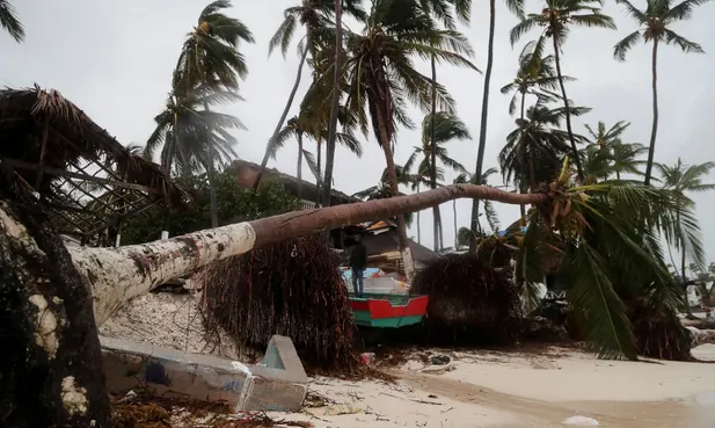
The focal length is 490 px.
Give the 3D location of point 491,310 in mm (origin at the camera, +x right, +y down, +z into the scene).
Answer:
(3215, 2301, 11625)

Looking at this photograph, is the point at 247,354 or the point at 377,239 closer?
the point at 247,354

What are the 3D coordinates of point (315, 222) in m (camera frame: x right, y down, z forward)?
(-0.46, 0.09, 5.36)

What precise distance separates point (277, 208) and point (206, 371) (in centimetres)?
1736

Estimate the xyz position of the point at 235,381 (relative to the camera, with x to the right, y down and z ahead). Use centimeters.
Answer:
(-92, 126, 368)

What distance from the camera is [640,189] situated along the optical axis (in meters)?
10.7

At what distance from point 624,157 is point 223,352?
33046 millimetres

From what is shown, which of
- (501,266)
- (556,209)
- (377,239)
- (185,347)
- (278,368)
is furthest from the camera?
(377,239)

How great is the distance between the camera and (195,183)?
22.6 metres

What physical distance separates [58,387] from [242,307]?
529cm

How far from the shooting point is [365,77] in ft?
50.0

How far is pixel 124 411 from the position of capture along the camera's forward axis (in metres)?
2.89

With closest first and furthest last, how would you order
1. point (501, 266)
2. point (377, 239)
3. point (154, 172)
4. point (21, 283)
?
point (21, 283) → point (154, 172) → point (501, 266) → point (377, 239)

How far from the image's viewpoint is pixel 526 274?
12289mm

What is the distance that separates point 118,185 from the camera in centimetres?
780

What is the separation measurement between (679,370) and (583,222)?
350cm

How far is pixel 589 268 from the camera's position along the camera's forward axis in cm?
1080

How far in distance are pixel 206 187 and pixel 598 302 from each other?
17462 mm

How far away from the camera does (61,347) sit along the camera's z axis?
175 centimetres

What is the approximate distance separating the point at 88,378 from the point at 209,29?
23355 mm

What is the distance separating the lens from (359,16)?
1967 cm

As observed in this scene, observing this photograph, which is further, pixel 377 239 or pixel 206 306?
pixel 377 239

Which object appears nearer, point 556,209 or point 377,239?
point 556,209
